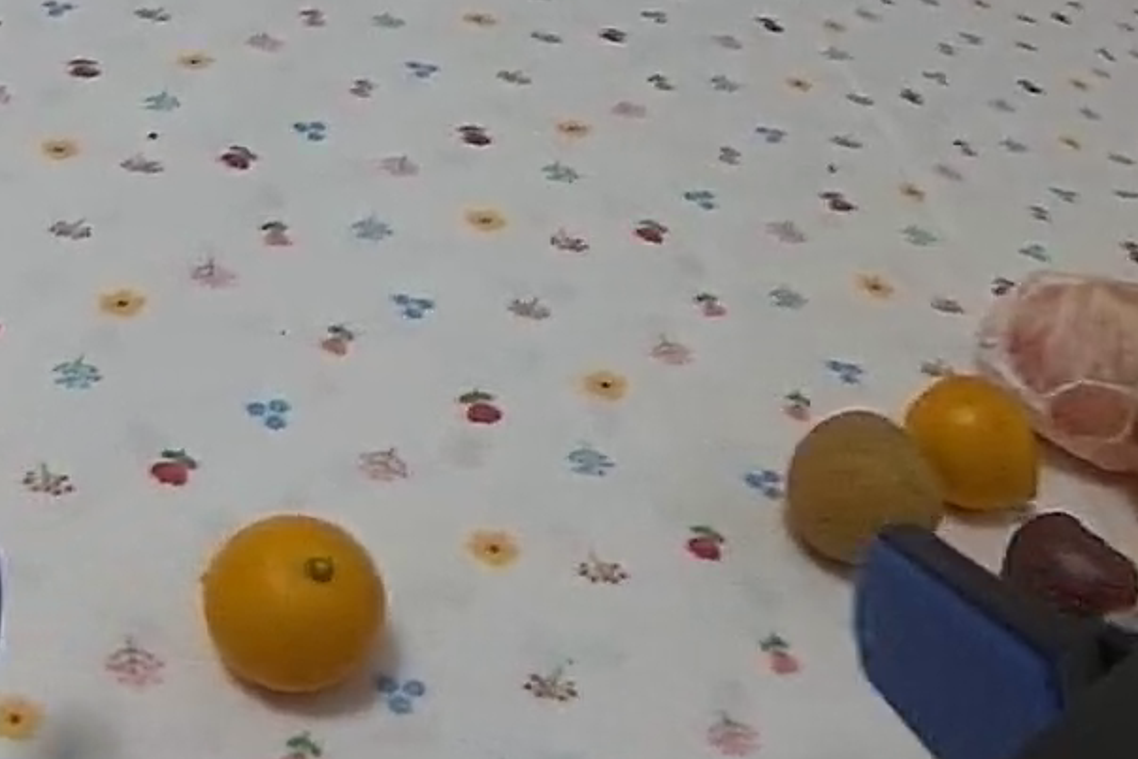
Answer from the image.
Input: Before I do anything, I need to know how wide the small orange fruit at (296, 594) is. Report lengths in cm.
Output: approx. 2.5 cm
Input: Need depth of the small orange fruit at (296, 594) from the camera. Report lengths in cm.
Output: approx. 17.9 cm
